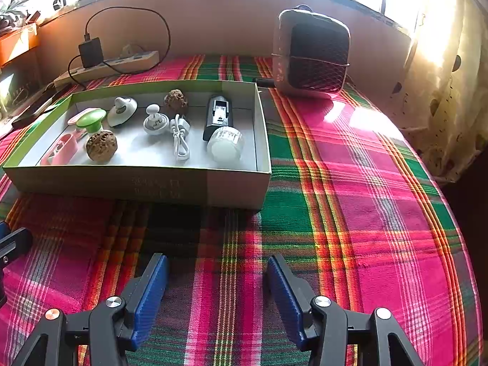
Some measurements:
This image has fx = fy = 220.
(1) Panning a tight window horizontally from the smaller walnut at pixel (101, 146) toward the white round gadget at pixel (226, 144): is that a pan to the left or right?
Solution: Right.
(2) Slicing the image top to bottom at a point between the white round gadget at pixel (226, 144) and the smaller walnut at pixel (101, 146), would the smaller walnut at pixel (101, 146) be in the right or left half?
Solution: Left.
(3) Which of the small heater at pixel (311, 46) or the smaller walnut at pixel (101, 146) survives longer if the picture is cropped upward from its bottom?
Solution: The small heater.
